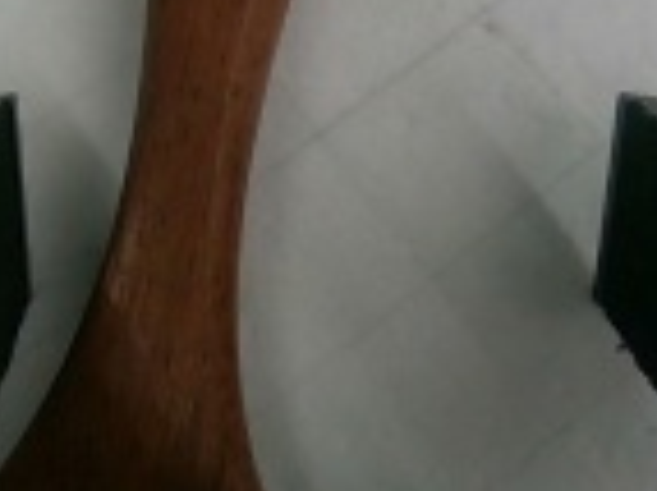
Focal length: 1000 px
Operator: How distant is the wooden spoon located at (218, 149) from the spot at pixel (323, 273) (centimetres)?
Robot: ~2.7 cm.
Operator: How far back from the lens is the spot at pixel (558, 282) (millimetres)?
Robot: ~110 mm.
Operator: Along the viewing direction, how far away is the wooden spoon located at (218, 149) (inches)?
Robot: ~3.3 in.
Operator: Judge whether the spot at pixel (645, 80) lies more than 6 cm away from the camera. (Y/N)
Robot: Y.
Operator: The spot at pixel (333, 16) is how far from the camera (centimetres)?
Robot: ~11.1 cm.
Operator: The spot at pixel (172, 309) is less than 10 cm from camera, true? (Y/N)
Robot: Y.
